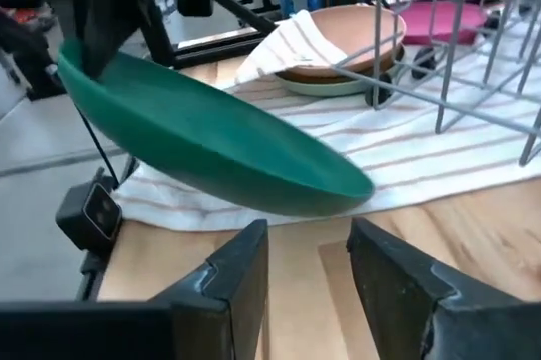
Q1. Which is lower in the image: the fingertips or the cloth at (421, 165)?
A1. the fingertips

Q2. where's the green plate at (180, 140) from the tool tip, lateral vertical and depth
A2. left: 6.1 centimeters; up: 1.7 centimeters; forward: 6.0 centimeters

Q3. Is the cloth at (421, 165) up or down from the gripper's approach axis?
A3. down

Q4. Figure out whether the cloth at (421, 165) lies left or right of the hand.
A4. right

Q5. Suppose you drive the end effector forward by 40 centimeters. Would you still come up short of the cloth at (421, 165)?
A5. no

